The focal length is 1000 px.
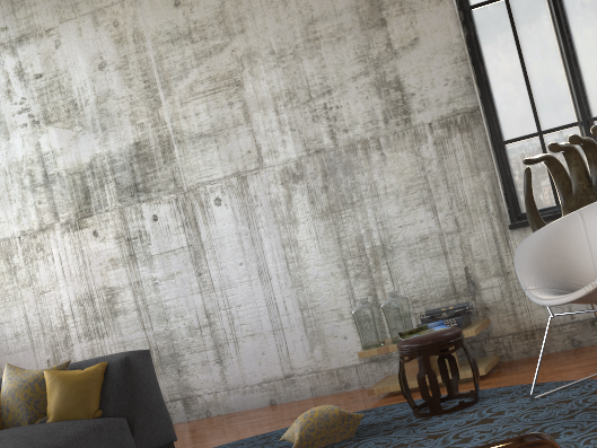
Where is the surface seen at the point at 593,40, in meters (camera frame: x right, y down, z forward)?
(2.11, -1.31, 7.00)

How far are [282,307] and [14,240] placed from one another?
2611 millimetres

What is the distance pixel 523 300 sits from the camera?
7.24 meters

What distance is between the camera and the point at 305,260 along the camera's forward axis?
7.89 m

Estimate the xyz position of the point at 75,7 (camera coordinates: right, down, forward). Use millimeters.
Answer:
(-1883, -1833, 8550)

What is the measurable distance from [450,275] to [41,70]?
397 cm

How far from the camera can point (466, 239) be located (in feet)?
24.2

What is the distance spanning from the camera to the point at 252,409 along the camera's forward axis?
8.17 m

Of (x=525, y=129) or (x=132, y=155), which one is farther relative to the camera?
(x=132, y=155)

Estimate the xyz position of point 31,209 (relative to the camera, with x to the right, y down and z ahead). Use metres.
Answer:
(-2.32, -0.13, 8.87)

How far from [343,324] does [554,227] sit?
2.29 m

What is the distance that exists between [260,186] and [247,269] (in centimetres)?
67

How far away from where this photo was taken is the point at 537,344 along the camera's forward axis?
7.22 meters

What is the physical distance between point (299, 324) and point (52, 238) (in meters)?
2.39

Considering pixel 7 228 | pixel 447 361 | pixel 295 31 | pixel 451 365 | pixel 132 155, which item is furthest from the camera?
pixel 7 228

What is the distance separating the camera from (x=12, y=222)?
8.96 metres

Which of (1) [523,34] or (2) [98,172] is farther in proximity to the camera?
(2) [98,172]

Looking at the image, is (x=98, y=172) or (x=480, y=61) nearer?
(x=480, y=61)

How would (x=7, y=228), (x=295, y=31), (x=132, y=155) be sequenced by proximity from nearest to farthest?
1. (x=295, y=31)
2. (x=132, y=155)
3. (x=7, y=228)

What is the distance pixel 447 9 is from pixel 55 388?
385 centimetres

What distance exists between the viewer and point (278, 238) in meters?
7.97

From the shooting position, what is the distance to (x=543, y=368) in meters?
6.66

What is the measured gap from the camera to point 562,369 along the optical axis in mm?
6449
